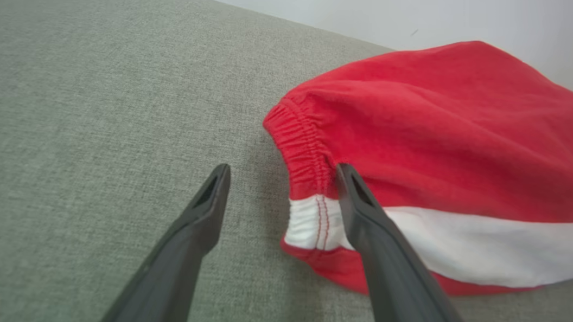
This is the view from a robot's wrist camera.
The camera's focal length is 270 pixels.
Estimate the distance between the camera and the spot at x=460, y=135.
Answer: around 12.0 centimetres
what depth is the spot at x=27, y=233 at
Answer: around 9.4 centimetres
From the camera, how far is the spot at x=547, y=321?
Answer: around 12.8 centimetres
